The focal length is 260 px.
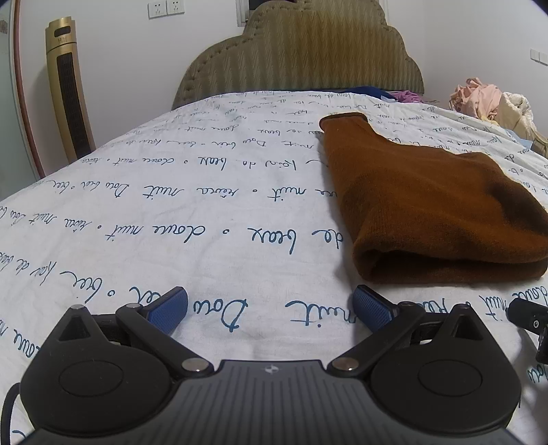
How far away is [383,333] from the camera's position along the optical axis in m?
0.073

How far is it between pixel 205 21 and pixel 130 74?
1.415ft

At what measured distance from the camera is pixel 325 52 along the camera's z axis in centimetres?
120.3

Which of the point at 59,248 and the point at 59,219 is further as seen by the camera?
the point at 59,219

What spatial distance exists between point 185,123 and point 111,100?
76.1 centimetres

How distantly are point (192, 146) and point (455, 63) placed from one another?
226.9 centimetres

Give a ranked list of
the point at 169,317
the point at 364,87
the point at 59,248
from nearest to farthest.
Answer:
the point at 169,317 → the point at 59,248 → the point at 364,87

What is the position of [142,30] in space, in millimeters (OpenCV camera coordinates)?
(-569, -867, 783)

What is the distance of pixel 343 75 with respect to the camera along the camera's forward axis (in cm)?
133.4

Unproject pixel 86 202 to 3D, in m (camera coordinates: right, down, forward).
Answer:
(-0.202, -0.026, 0.227)

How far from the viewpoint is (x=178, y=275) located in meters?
0.152

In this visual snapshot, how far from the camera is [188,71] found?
3.203ft

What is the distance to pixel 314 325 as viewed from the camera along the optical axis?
130 millimetres

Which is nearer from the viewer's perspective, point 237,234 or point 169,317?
point 169,317

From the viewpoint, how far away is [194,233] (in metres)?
0.188

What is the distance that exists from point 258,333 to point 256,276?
4.1 centimetres

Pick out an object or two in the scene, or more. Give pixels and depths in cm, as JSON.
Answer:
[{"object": "gold tower fan", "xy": [70, 92], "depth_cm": 61.7}, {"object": "padded olive headboard", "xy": [301, 55], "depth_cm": 115.6}, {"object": "brown knit garment", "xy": [421, 208], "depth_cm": 14.9}]

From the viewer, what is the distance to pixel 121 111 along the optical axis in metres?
0.930
